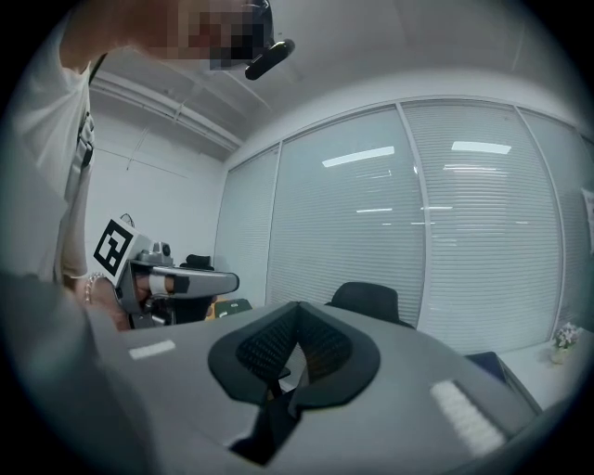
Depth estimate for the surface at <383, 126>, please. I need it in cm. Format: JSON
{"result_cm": 73}

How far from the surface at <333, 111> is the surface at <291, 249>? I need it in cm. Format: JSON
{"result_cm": 122}

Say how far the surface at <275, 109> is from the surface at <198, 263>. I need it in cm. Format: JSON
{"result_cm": 228}

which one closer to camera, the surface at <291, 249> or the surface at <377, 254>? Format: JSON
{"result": "surface at <377, 254>"}

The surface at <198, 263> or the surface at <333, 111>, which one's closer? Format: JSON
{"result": "surface at <333, 111>"}

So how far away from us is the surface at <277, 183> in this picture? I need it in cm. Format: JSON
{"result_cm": 121}

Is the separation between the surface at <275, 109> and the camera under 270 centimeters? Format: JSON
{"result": true}

